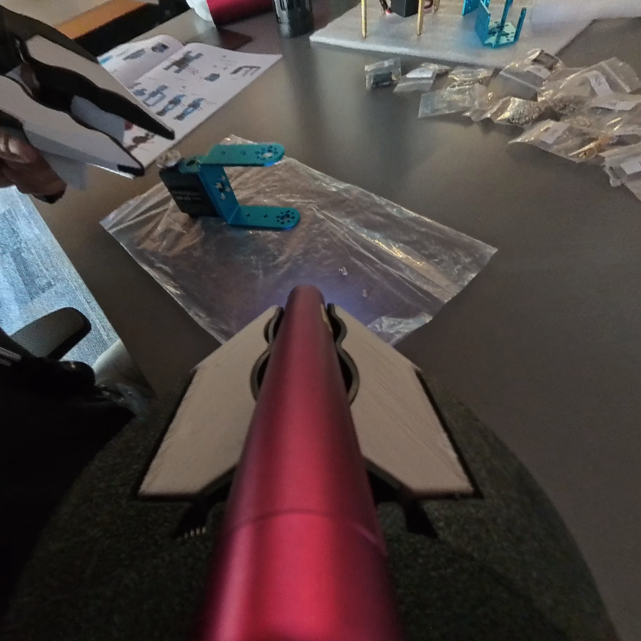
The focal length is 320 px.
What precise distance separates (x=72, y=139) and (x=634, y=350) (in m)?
0.34

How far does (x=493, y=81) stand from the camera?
339 millimetres

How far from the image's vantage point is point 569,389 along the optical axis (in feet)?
0.54

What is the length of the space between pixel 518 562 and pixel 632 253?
0.23 m

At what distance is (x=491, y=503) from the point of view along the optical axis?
0.06 m

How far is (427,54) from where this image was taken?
389 mm

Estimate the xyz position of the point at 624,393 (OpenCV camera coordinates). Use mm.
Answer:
(149, 37, 160)

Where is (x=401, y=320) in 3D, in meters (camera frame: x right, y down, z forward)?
(0.050, 0.001, 0.202)

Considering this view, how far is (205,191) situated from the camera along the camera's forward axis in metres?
0.26

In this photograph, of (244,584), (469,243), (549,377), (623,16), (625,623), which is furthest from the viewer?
(623,16)

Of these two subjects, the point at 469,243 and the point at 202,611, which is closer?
the point at 202,611

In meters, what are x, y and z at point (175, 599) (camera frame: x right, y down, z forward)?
(-0.021, 0.040, 0.042)

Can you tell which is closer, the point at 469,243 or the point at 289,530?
the point at 289,530

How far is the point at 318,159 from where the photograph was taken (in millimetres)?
316

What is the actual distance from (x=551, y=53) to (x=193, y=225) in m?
0.39

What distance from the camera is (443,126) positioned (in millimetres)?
310

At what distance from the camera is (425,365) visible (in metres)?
0.18

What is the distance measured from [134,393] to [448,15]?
0.59m

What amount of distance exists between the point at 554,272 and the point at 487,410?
4.07 inches

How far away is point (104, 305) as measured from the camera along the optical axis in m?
0.26

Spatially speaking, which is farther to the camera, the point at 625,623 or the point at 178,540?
the point at 625,623

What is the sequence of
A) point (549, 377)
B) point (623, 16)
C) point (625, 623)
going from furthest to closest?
point (623, 16), point (549, 377), point (625, 623)

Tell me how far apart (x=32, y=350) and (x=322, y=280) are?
41.0 centimetres
